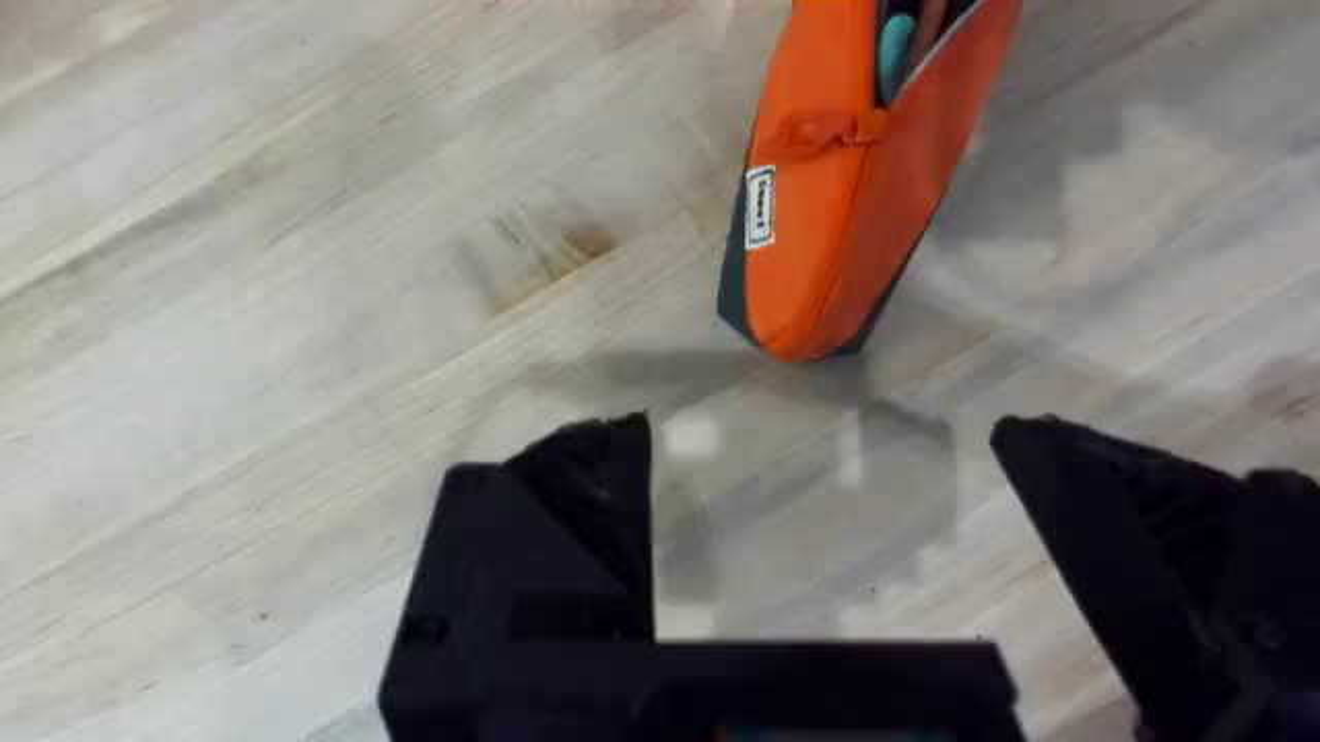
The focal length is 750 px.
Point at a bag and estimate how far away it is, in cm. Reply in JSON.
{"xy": [856, 176], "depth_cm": 29.7}
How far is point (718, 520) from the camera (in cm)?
38.1
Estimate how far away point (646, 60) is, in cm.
39.5
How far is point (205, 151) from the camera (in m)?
0.395
